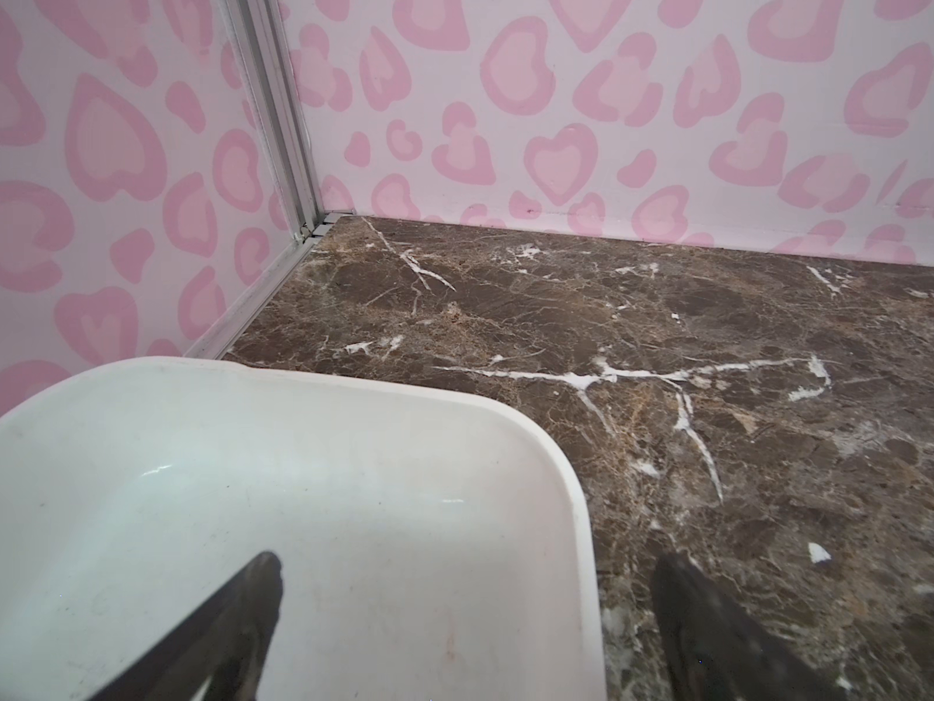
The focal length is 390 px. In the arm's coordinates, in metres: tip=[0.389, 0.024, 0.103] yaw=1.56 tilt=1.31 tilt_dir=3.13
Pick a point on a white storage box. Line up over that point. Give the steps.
White storage box: at (580, 527)
Spot straight below the gripper: (465, 671)
Gap right in the picture ~ 0.039 m
Gap up in the picture ~ 0.025 m
Picture right, in the arm's axes = (cos(yaw), sin(yaw)) = (cos(1.56), sin(1.56)) = (0.011, 1.000)
Picture up, in the arm's axes = (-sin(yaw), cos(yaw)) = (-1.000, 0.011)
Move = gap right * picture right + gap up * picture up = 0.039 * (0.011, 1.000) + 0.025 * (-1.000, 0.011) = (-0.025, 0.039) m
Target = tip + move = (0.389, 0.024) + (-0.025, 0.039) = (0.364, 0.063) m
Distance to move = sqrt((-0.025)**2 + 0.039**2) = 0.046 m
Lined up to begin with (within 0.02 m)? 0.046 >= 0.02, so no
